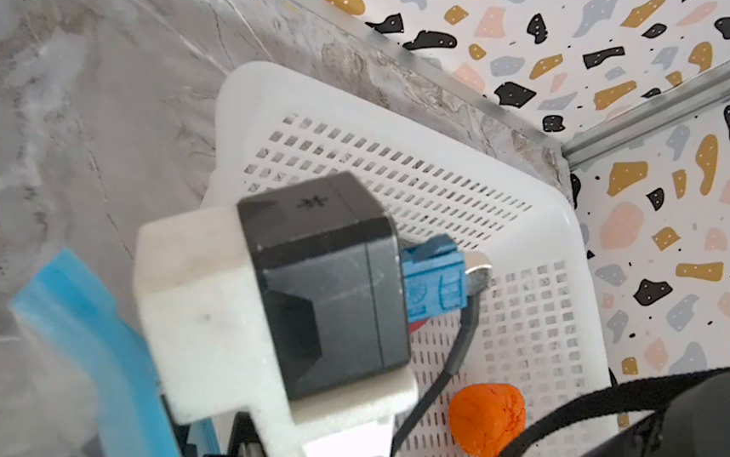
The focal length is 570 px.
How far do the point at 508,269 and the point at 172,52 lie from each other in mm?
317

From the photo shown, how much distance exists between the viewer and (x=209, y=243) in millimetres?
96

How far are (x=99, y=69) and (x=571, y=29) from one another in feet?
1.579

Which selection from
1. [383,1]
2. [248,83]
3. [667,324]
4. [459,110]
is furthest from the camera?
[667,324]

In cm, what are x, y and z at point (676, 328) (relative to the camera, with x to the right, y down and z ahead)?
(38.4, 12.0, 72.3)

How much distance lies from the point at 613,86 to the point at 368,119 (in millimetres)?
499

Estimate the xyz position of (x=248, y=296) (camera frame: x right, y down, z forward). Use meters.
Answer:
(-0.019, 0.011, 0.092)

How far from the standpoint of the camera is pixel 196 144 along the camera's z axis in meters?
0.381

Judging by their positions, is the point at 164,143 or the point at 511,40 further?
the point at 511,40

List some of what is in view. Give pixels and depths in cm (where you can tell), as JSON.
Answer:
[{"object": "blue zipper", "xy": [145, 433]}, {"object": "orange ball", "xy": [488, 420], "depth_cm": 44.4}]

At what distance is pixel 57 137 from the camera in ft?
1.044

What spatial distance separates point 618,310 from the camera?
2.542ft

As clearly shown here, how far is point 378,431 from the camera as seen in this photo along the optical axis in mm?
120

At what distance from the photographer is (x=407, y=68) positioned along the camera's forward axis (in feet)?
1.898

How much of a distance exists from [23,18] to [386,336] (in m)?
0.322

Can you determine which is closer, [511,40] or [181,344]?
[181,344]

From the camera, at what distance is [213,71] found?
0.409 m

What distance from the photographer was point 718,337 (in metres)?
0.692
